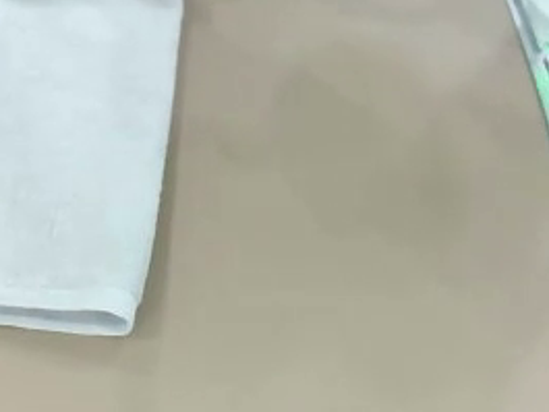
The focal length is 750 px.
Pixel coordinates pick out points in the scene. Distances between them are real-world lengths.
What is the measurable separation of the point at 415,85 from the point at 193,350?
296 mm

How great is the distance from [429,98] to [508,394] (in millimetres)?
247

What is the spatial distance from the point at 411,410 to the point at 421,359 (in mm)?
37

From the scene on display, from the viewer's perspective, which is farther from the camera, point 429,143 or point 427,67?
point 427,67

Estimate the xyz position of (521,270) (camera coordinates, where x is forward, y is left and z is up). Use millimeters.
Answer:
(530, -181, -43)

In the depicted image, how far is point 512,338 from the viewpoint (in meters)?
0.50

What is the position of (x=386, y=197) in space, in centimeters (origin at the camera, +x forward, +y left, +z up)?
(54.0, -8.1, 0.7)

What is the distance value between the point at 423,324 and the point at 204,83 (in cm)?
23.9

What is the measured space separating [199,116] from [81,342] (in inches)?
7.65

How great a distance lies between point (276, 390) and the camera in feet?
1.46

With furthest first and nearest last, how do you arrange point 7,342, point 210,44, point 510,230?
point 210,44, point 510,230, point 7,342

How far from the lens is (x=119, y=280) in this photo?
448 millimetres

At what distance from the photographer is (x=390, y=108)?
0.59 meters

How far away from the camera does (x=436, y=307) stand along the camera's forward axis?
0.50 metres

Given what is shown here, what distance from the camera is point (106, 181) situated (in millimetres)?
498

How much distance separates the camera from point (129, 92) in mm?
544

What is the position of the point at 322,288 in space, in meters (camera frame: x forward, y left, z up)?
(0.488, -0.032, -0.053)

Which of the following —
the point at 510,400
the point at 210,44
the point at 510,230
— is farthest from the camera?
the point at 210,44

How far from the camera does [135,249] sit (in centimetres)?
46.1

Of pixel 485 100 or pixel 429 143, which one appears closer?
pixel 429 143

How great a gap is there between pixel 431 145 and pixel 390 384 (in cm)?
20.0

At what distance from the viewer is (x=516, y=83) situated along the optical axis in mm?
638
